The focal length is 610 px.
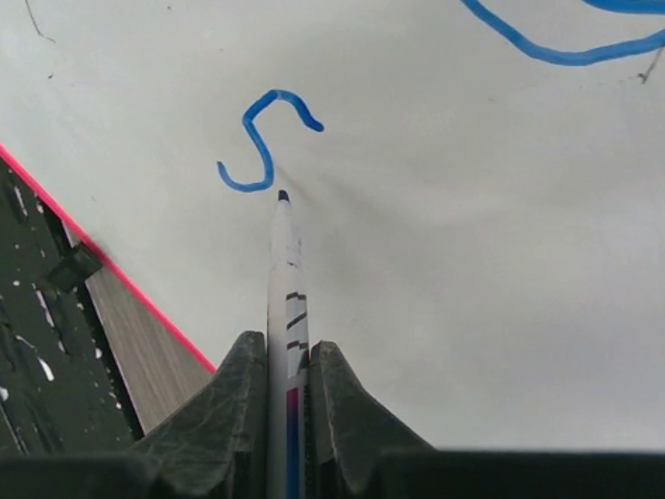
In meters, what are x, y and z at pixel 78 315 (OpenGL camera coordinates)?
(-0.136, -0.035, -0.316)

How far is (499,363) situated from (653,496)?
7.04 inches

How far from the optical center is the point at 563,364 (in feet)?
0.636

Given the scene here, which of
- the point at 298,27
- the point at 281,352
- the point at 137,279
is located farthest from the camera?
the point at 137,279

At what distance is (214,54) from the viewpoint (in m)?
0.191

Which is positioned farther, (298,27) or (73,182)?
(73,182)

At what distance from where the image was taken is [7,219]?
30.6 cm

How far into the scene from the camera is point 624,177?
0.154m

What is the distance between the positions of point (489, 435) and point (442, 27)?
14.8 cm

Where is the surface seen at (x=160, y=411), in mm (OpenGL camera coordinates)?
(-95, -90, -328)

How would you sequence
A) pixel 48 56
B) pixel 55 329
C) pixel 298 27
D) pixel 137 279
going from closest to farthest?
pixel 298 27 → pixel 48 56 → pixel 137 279 → pixel 55 329

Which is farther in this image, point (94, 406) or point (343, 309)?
point (94, 406)

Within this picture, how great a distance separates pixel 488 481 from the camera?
0.033 meters

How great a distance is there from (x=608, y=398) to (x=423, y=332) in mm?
61

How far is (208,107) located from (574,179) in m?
0.116

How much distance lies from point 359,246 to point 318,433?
0.123 meters

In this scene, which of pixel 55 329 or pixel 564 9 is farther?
pixel 55 329

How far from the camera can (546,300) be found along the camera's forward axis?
0.601 ft

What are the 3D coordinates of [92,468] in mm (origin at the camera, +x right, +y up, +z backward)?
(-13, -12, -32)

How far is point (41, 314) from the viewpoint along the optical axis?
31.4 centimetres

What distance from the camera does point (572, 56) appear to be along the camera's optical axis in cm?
14.5

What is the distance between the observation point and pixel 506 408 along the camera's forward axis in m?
0.216

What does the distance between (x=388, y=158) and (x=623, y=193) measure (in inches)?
2.50
